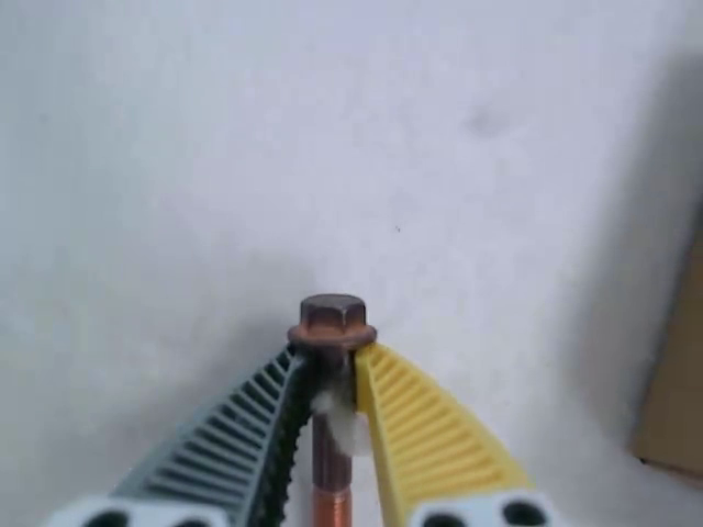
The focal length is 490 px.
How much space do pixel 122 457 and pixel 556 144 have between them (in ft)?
0.590

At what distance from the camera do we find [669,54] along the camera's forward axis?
8.14 inches

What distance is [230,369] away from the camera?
0.151 metres

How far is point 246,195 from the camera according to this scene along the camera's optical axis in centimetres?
16.4

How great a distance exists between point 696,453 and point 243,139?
0.164 m

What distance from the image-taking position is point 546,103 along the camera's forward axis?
192mm

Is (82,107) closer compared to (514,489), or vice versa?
(514,489)

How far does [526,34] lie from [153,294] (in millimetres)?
171

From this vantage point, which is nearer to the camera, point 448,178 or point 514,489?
point 514,489

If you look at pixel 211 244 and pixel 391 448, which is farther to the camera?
pixel 211 244

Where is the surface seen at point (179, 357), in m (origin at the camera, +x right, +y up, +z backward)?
(-0.052, -0.028, -0.149)

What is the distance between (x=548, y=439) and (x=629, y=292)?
2.39 inches

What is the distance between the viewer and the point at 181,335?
15.1 centimetres

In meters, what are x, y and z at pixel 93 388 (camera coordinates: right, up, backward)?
(-0.075, -0.036, -0.144)

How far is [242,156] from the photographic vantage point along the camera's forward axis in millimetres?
168

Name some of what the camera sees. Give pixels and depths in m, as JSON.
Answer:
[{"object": "copper bolt", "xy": [332, 316], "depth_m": 0.120}]

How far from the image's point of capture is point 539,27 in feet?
0.657

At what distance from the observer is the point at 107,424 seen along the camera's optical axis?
0.142m
